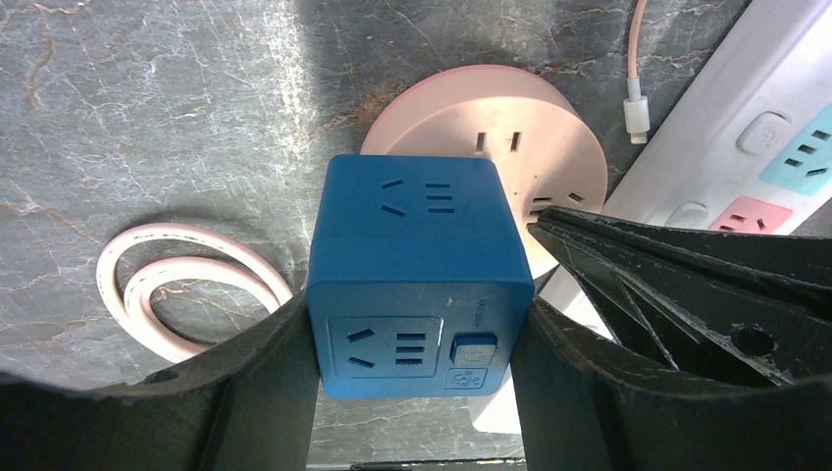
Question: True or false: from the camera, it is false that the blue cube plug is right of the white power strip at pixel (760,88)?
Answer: true

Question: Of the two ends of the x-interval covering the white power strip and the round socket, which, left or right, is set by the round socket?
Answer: left

